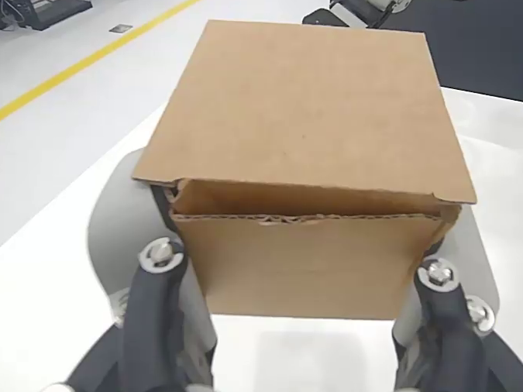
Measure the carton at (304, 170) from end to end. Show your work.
Physical span ≈ 8.5 cm
Opposite edges: (136, 164), (470, 176)
Span in pixels = √((470 - 136)² + (176 - 164)²) = 334 px
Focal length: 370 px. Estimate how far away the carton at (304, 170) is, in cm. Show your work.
Depth = focal length · physical span / span in pixels = 370 · 8.5 / 334 = 9.4 cm
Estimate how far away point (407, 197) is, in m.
0.091
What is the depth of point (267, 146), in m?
0.098
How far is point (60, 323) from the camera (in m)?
0.324
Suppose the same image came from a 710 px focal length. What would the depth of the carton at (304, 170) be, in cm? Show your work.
Depth = focal length · physical span / span in pixels = 710 · 8.5 / 334 = 18.1 cm
